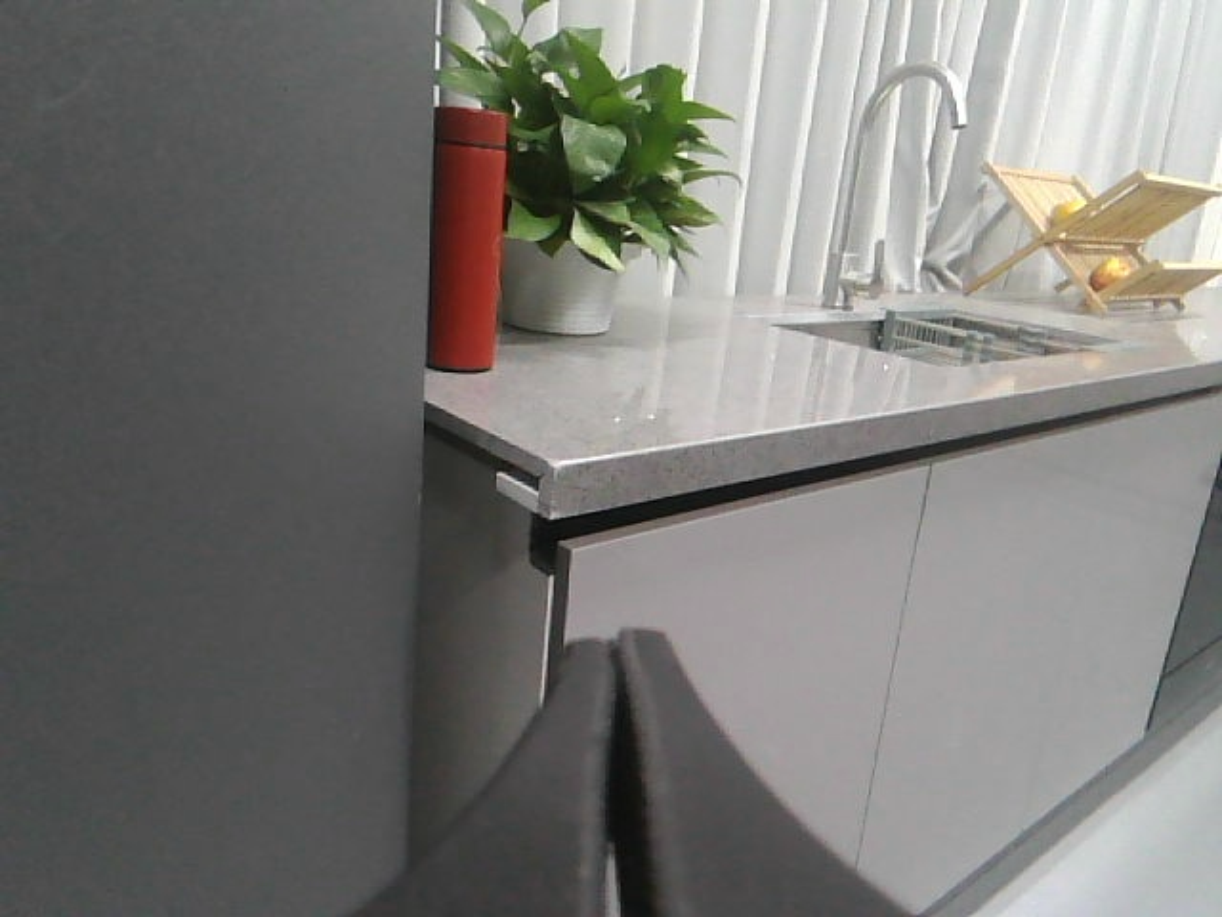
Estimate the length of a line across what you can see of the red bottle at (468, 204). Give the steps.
Real size ~ 23.0 cm
Opposite edges: (462, 370), (472, 110)
Apparent size = sqrt((472 - 462)**2 + (370 - 110)**2) = 260 px
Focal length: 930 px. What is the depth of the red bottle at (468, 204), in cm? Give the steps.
Distance from the camera = focal length * real size / apparent size = 930 * 23.0 / 260 = 82.3 cm
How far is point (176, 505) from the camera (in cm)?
40.8
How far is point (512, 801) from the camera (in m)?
0.08
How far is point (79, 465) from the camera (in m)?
0.37
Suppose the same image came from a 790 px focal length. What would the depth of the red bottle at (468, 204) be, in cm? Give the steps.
Distance from the camera = focal length * real size / apparent size = 790 * 23.0 / 260 = 69.9 cm
